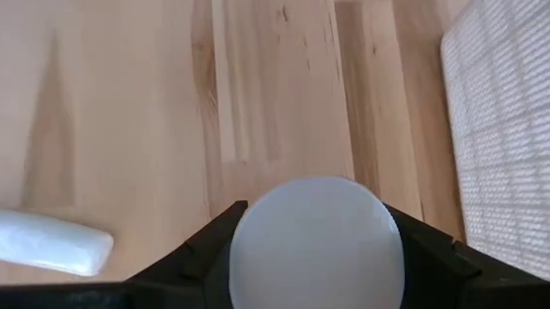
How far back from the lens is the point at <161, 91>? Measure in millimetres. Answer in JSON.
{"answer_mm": 216}
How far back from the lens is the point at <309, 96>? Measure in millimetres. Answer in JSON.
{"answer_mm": 221}
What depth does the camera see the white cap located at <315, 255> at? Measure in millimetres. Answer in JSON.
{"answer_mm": 77}
